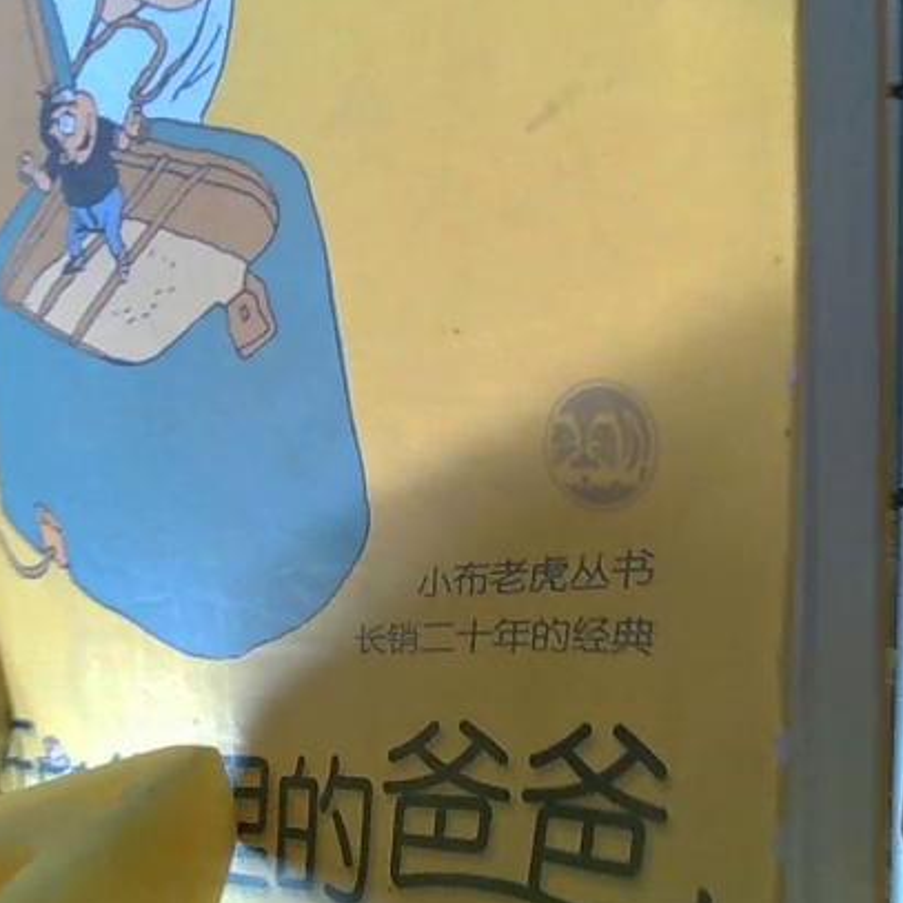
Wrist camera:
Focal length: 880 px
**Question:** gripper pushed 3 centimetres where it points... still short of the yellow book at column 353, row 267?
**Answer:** no

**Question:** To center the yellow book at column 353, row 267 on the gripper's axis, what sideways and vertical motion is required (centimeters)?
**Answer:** left by 2.0 / up by 5.2

